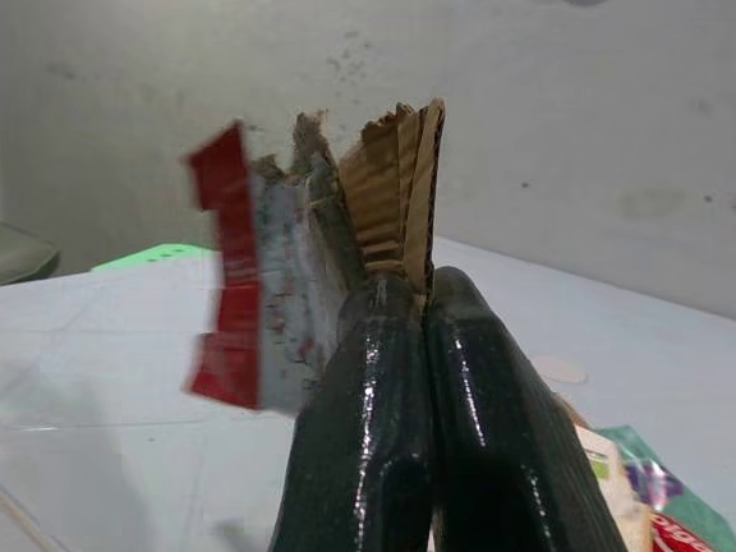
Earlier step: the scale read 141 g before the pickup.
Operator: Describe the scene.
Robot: Two shiny black gripper fingers are in front of a torn piece of brown cardboard with red and white printing. Behind them is a white surface against a marked, pale wall. Colorful packaging lies at the lower right, and a bright green item is at the back left.
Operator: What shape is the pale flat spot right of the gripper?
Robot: Roughly oval
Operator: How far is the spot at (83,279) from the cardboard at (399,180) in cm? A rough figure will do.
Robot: It comes to 44 cm.
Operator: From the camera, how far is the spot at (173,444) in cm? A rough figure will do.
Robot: It's roughly 27 cm from the lens.
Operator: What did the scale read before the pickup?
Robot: The scale read 141 g.
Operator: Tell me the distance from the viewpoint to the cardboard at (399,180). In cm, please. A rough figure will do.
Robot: 11 cm.
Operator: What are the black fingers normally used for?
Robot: They are used for grasping and holding objects.
